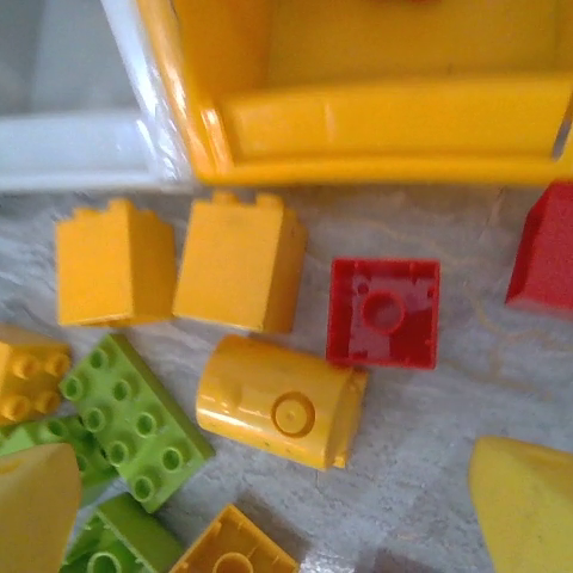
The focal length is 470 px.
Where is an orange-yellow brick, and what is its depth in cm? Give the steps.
Pixel: (117, 269)
Endpoints: (58, 264), (175, 261)
Size in pixels = √((175 - 58)² + (264 - 261)²) = 117 px
Real size ≈ 4.2 cm
Distance from the camera = focal length · real size / size in pixels = 470 · 4.2 / 117 = 16.9 cm
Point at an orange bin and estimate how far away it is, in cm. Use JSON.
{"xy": [406, 122], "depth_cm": 12.5}
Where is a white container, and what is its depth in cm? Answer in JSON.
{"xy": [13, 96], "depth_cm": 21.1}
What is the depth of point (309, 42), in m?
0.176
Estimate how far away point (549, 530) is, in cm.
6.9
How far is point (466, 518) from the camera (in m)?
0.145
